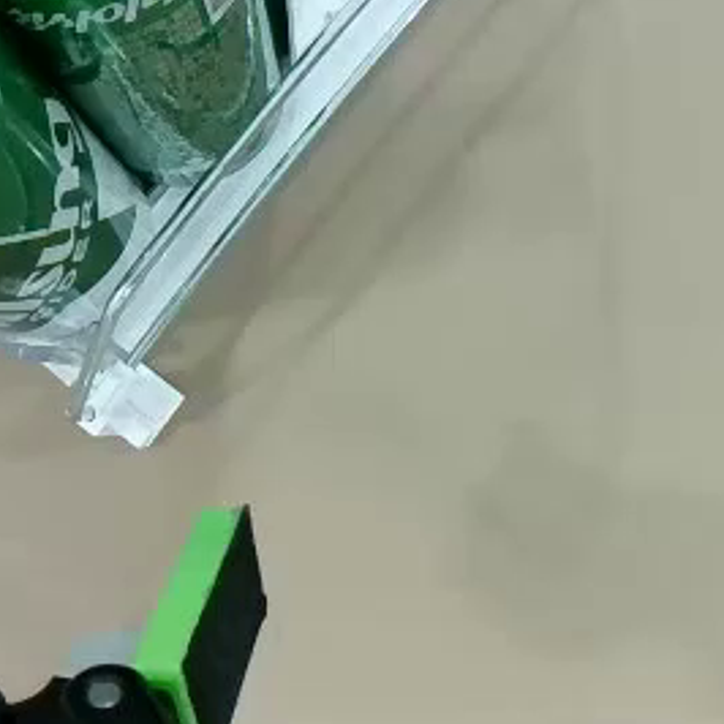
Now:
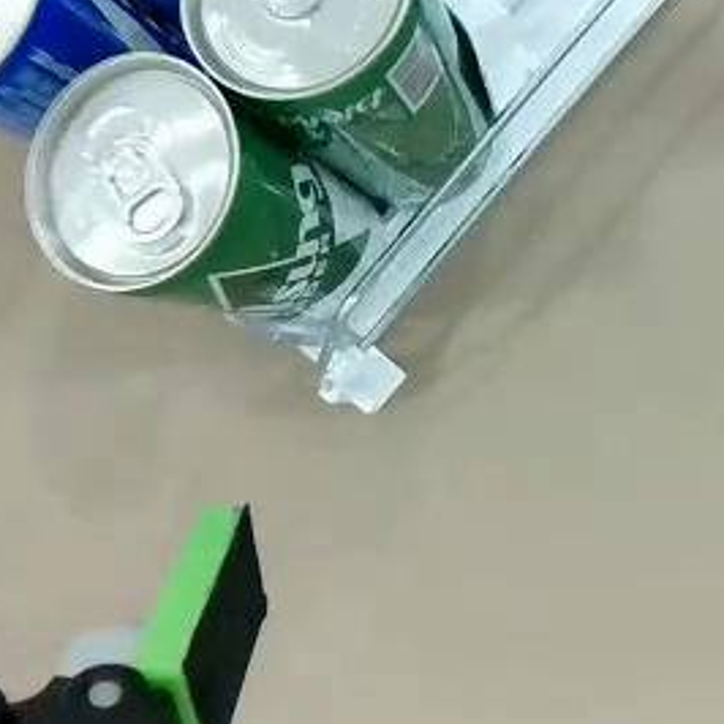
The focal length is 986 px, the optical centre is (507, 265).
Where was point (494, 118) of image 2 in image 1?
[288, 69]
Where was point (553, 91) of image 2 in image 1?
[355, 42]
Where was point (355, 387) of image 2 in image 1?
[122, 416]
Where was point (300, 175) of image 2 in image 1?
[56, 114]
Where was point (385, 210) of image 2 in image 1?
[151, 188]
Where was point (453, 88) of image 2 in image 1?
[252, 12]
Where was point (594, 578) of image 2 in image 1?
[437, 631]
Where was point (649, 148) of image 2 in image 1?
[467, 109]
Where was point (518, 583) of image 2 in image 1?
[344, 646]
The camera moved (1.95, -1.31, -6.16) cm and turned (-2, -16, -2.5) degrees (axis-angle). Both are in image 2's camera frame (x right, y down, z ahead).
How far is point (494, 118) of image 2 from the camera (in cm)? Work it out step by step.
Same point in image 1: (288, 69)
Lens distortion: small
With the camera's turn undone = (288, 69) rotated by (2, 16, 2.5) degrees = (576, 34)
Parallax in y = 34 − 118 = -84 px
Pixels from centre = 34 − 265 = -231 px
Depth = (focal length × move down − pixels from centre × move ahead) ÷ parallax = (986 × (-1.31) − (-231) × (-6.16)) ÷ (-84) = (-1291.66 − 1422.96) ÷ (-84) = -2714.62 ÷ (-84) = 32.3 cm
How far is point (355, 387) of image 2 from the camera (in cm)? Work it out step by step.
Same point in image 1: (122, 416)
Lens distortion: too large to triangulate
Depth by eye ≈ 31.8 cm
